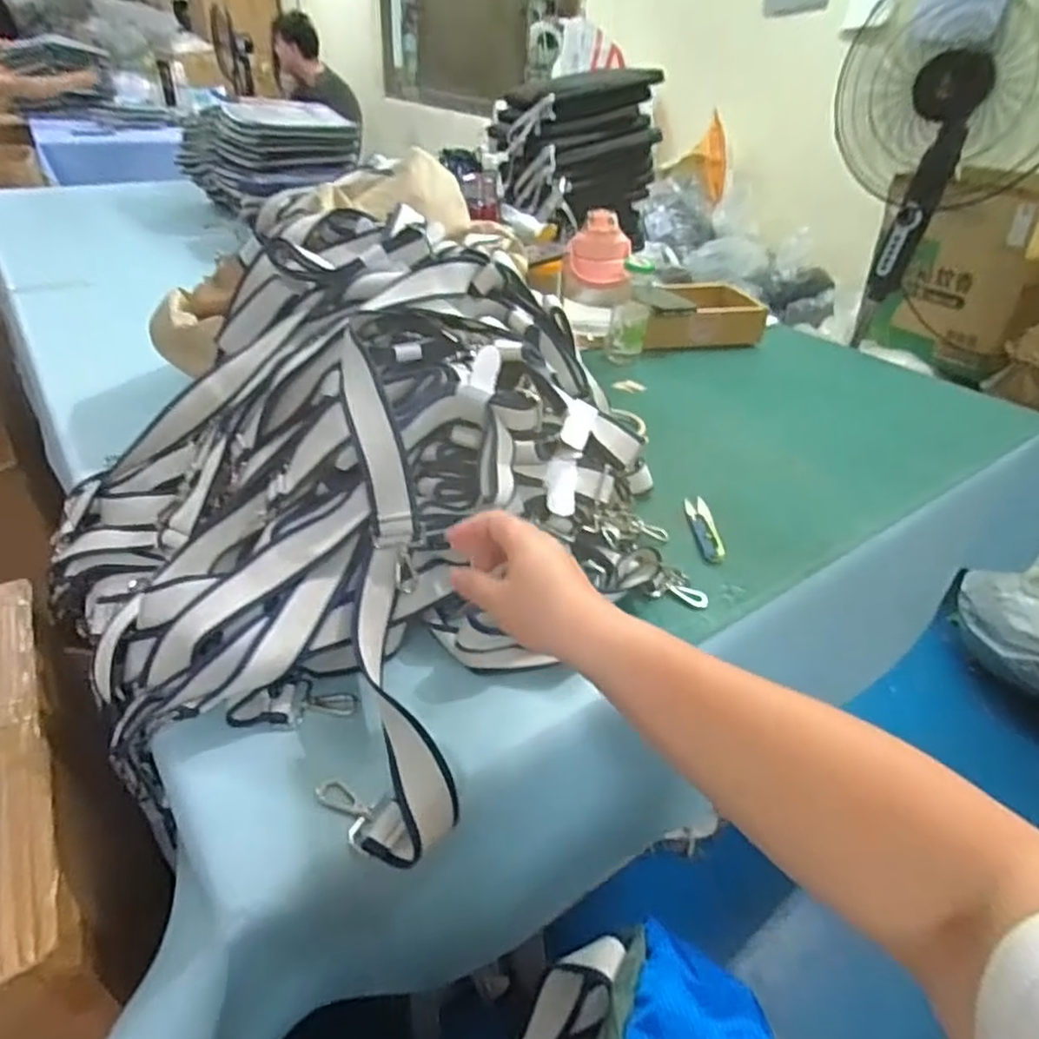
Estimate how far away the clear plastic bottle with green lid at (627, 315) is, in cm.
107.5
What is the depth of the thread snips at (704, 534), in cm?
72.6
